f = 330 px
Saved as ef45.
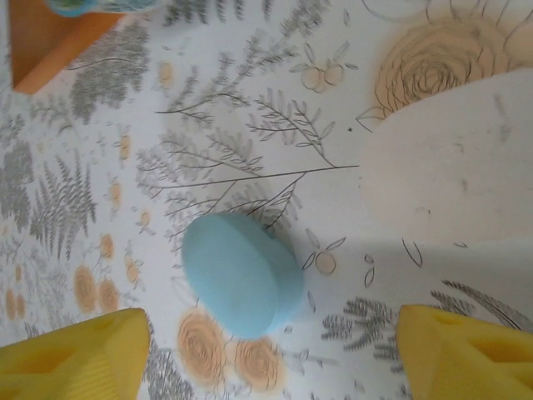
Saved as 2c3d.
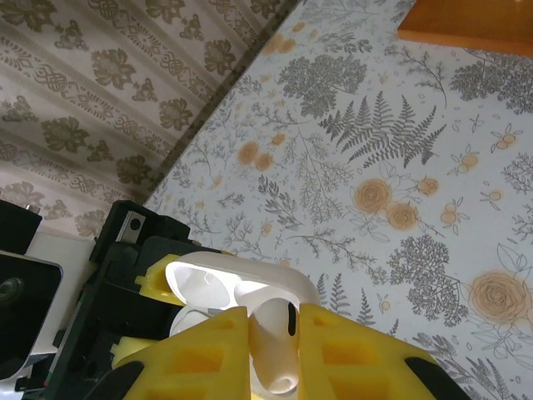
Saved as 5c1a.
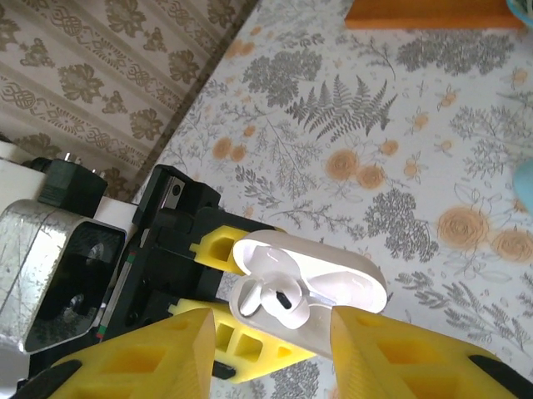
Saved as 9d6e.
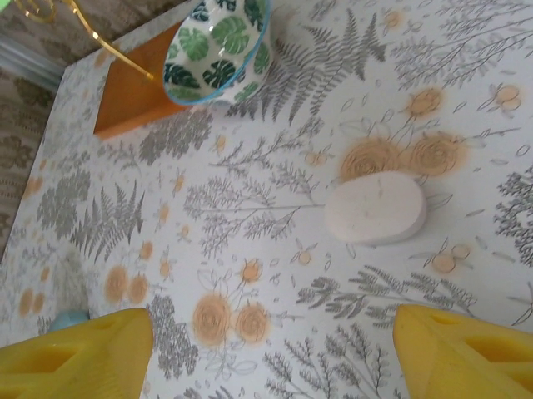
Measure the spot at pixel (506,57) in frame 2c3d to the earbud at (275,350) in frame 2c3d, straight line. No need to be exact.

39 centimeters

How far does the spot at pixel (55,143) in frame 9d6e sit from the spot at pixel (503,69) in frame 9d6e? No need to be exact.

64 centimeters

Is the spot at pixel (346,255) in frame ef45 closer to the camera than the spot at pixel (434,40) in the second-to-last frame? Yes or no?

Yes

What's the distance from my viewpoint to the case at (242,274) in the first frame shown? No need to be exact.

13 centimeters

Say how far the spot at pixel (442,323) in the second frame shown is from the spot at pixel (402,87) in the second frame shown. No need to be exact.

27 centimeters

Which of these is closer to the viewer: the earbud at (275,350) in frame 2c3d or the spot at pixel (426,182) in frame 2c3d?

The earbud at (275,350) in frame 2c3d

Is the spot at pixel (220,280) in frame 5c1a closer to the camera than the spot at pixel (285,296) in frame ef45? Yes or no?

No

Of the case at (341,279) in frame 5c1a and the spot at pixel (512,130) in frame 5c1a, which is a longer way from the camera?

The spot at pixel (512,130) in frame 5c1a

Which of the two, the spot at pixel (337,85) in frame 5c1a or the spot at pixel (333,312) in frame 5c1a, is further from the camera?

The spot at pixel (337,85) in frame 5c1a

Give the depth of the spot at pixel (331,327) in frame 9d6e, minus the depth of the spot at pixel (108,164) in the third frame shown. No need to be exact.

-43 centimeters

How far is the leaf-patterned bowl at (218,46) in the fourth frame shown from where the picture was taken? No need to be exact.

33 centimeters

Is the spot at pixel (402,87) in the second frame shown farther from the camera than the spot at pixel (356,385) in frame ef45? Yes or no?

Yes

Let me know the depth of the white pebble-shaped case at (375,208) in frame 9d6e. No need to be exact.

19 centimeters

